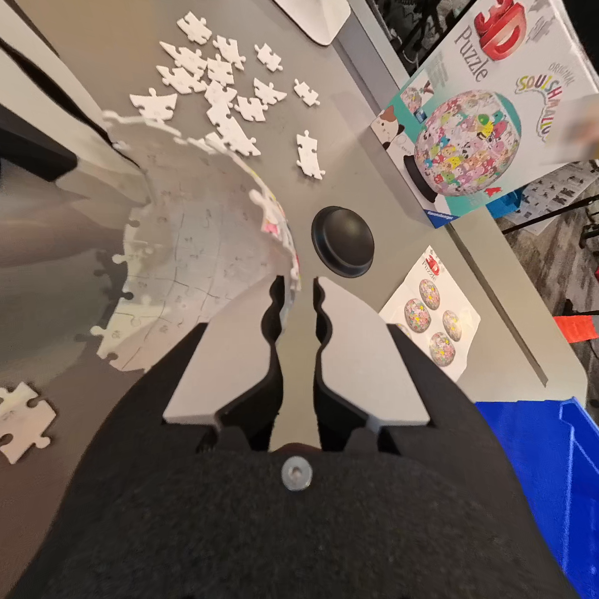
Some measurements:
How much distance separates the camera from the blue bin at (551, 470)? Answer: 0.233 metres
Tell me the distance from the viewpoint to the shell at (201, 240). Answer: 0.158 metres
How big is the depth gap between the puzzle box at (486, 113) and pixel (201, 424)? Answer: 0.232 metres
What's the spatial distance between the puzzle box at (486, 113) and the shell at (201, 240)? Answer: 0.359 metres
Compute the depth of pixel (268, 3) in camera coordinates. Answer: 0.337 metres
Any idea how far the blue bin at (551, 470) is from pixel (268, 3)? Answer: 0.628 metres
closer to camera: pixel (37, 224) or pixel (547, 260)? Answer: pixel (37, 224)
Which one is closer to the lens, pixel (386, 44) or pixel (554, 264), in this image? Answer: pixel (386, 44)
